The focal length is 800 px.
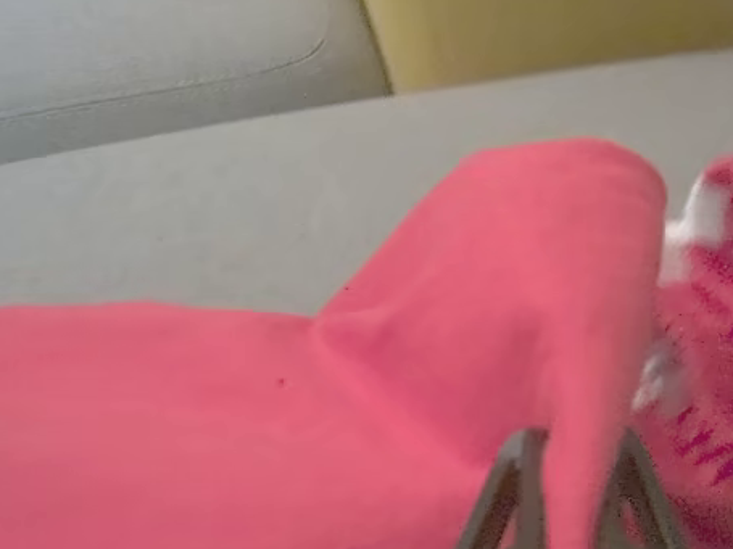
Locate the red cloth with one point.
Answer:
(174,519)

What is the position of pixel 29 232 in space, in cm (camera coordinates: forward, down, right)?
(33.8, -1.3, -12.2)

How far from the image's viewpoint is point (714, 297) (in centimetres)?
18.1

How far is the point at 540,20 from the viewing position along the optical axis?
50.1 cm

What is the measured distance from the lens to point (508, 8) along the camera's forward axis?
501mm

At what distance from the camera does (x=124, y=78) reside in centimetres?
58.8

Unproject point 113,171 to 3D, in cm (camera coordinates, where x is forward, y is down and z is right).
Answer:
(37.7, -4.1, -10.2)

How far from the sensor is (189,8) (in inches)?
24.98

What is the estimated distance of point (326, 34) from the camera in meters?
0.623

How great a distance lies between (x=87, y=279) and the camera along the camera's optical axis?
29.6cm

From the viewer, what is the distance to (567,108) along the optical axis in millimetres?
369
